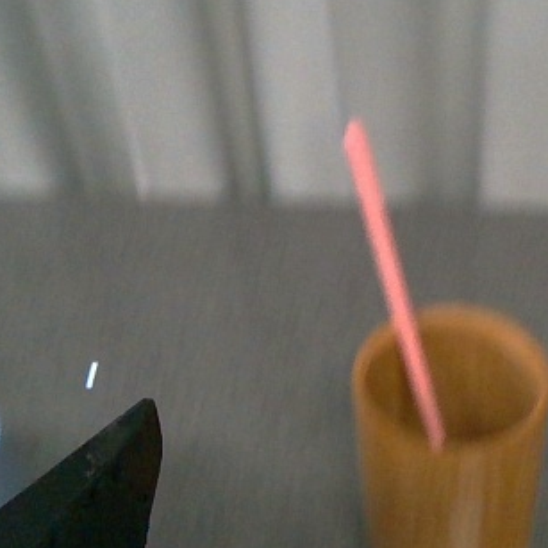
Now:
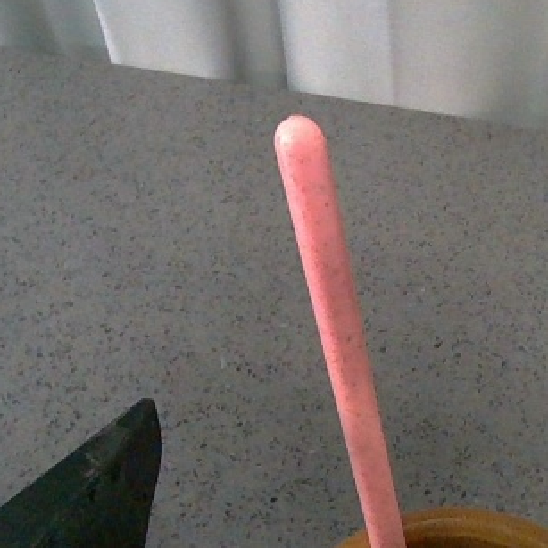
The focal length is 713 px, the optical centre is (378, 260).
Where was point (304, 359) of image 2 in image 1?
[315, 344]
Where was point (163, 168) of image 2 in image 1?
[192, 243]
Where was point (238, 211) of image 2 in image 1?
[252, 264]
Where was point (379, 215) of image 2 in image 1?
[351, 257]
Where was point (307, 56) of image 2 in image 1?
[285, 162]
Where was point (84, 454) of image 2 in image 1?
on the gripper
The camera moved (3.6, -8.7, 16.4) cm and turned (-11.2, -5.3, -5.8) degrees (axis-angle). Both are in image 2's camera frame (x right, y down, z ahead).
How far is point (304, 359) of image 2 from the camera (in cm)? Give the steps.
In image 1: (315, 344)
Lens distortion: small
With the camera's turn undone = (315, 344) rotated by (11.2, 5.3, 5.8) degrees = (380, 201)
Parallax in y = 201 − 359 = -158 px
Pixels from centre = 201 − 260 = -59 px
Depth = (focal length × move down − pixels from centre × move ahead) ÷ parallax = (713 × (-8.7) − (-59) × 16.4) ÷ (-158) = (-6203.1 − (-967.6)) ÷ (-158) = -5235.5 ÷ (-158) = 33.1 cm
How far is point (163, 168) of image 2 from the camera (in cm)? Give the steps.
In image 1: (192, 243)
Lens distortion: small
With the camera's turn undone = (192, 243) rotated by (11.2, 5.3, 5.8) degrees = (267, 87)
Parallax in x = 267 − 163 = 104 px
Pixels from centre = 267 − 378 = -111 px
Depth = (focal length × move right − pixels from centre × move ahead) ÷ parallax = (713 × 3.6 − (-111) × 16.4) ÷ 104 = (2566.8 − (-1820.4)) ÷ 104 = 4387.2 ÷ 104 = 42.2 cm
